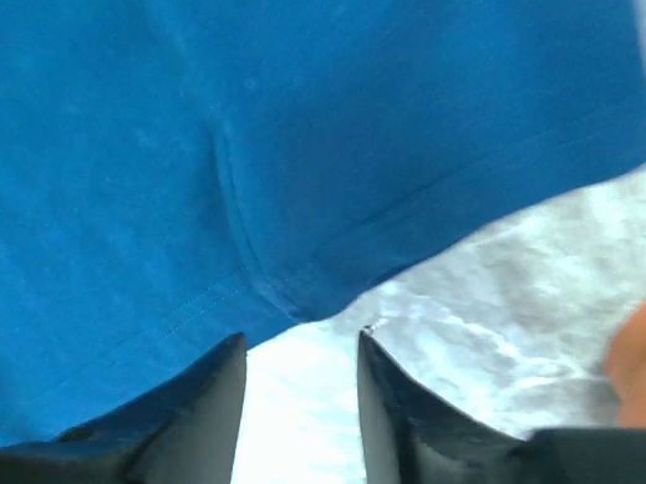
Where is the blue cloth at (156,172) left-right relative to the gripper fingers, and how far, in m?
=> Maybe 0.047m to the left.
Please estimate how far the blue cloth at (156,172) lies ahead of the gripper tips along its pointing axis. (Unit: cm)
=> Roughly 4.7cm.
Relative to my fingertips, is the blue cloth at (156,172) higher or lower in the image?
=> In the image, the blue cloth at (156,172) appears higher than the fingertips.
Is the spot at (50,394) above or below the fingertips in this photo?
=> The spot at (50,394) appears below the fingertips in the photo.
